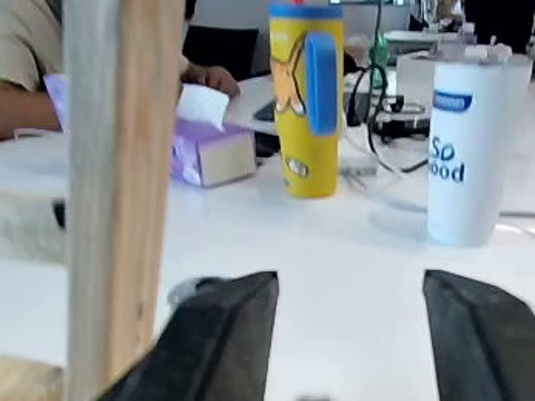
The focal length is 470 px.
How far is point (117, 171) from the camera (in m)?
0.147
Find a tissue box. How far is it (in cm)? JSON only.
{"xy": [211, 158], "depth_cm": 60.2}
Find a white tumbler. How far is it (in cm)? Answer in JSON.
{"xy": [478, 96], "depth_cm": 39.9}
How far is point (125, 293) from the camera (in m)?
0.170
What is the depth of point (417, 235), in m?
0.497
